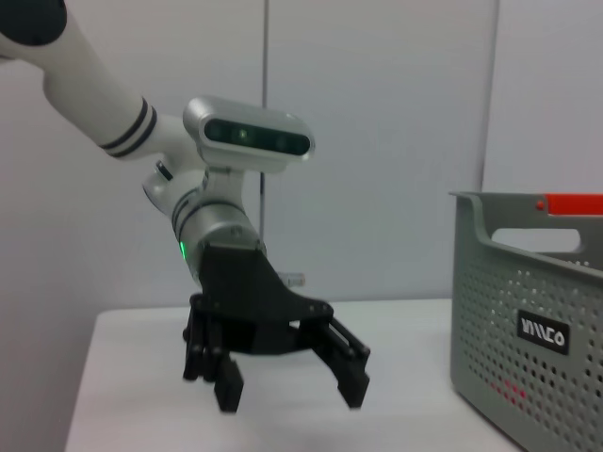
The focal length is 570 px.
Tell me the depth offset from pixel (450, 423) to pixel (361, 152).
38.6 centimetres
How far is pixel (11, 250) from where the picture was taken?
80.3 centimetres
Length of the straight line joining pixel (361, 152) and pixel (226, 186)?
44.7 centimetres
